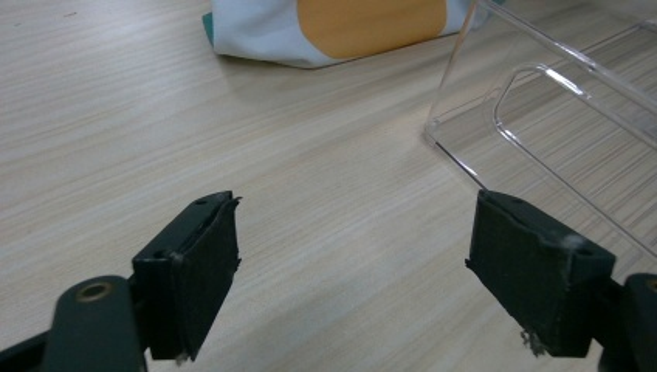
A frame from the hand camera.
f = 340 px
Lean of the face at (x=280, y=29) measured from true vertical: 36 degrees
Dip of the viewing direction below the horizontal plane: 54 degrees
